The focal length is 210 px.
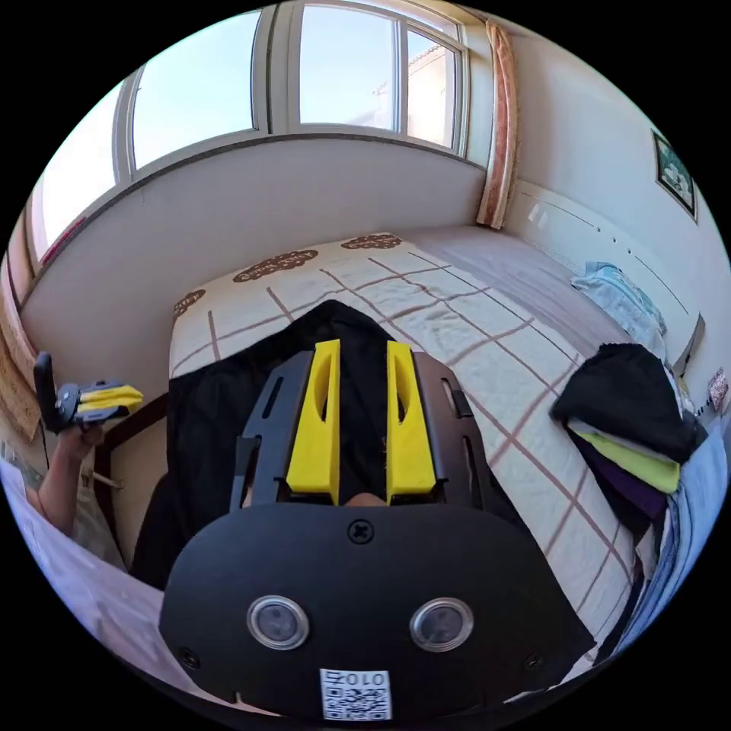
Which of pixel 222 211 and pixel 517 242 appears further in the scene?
pixel 517 242

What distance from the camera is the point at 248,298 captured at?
551 millimetres

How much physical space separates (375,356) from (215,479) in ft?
1.093

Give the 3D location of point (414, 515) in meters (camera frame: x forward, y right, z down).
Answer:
(0.048, 0.013, 0.037)

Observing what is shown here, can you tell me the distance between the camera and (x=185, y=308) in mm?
542

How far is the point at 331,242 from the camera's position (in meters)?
0.842

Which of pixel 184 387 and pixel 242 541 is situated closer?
pixel 242 541

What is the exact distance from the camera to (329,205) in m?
0.749

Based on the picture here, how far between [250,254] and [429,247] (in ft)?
2.507

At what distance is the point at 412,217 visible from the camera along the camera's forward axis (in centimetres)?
100.0

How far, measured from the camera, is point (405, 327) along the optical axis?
1.536 ft

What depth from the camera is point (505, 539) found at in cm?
4.0

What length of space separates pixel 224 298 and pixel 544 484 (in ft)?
2.976

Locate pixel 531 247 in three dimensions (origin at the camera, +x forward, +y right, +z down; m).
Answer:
(1.128, 1.219, -0.932)

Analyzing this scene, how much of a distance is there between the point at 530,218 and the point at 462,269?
1.261 meters

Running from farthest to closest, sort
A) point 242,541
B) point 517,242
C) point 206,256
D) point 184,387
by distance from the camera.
point 517,242
point 206,256
point 184,387
point 242,541

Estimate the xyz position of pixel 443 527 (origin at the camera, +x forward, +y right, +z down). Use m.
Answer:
(0.045, 0.020, 0.040)

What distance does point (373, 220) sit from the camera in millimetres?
905

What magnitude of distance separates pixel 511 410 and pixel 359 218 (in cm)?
100.8

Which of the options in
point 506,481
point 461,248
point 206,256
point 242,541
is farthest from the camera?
point 461,248

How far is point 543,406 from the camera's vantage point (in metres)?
0.339

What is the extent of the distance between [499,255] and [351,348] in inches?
40.82

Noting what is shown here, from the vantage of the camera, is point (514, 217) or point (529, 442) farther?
point (514, 217)
